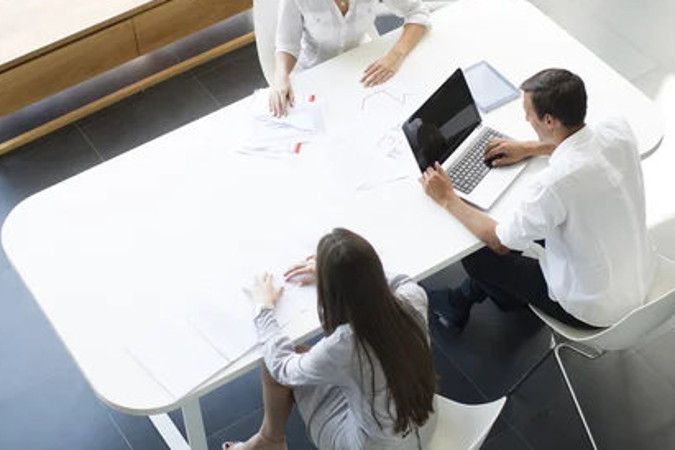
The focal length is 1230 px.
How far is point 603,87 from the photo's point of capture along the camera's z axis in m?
4.22

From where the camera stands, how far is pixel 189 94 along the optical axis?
218 inches

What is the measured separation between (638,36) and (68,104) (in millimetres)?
2614

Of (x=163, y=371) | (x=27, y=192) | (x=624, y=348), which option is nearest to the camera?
(x=163, y=371)

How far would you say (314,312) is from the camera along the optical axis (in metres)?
3.57

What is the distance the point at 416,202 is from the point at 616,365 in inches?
42.3

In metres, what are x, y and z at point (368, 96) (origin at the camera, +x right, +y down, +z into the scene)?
(0.11, -0.45, 4.25)

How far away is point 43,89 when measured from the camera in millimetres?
5232

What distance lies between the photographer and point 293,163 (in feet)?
13.2

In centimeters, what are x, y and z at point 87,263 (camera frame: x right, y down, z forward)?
(-76, 12, 374)

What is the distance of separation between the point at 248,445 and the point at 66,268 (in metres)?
0.79

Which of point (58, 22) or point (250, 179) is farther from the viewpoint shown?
point (58, 22)

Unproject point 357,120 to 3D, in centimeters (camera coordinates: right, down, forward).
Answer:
(7, -35, 417)

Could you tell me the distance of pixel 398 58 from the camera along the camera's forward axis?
14.3 feet

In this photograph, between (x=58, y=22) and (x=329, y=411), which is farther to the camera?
(x=58, y=22)

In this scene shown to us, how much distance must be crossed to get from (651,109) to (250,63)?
214 cm

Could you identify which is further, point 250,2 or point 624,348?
point 250,2

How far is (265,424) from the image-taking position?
379 cm

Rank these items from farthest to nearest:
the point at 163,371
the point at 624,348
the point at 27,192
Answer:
1. the point at 27,192
2. the point at 624,348
3. the point at 163,371

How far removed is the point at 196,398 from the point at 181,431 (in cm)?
86

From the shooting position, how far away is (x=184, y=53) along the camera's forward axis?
5.72 metres

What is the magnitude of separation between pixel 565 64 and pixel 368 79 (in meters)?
0.69

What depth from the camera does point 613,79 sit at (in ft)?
13.9
